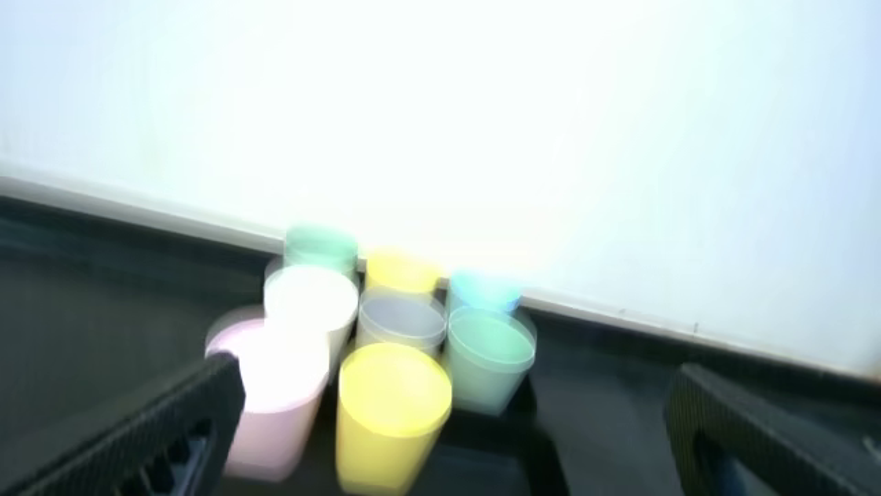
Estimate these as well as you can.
Question: Please say whether the green cup at column 490, row 345 appears left or right of the pink cup at column 282, row 357 in the photo. Format: JSON
Answer: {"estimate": "right"}

Question: Is the green cup at column 490, row 345 too wide for the jaws at an opening of 13 centimetres? Format: JSON
Answer: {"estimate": false}

Question: With respect to the yellow cup at column 395, row 390, what is the relative position of the green cup at column 490, row 345 along the camera's left/right, up/down and forward/back axes? Use cm. No need to be exact. Use signs: + is right and up and forward. Format: JSON
Answer: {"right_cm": 8, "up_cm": 1, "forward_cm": 9}

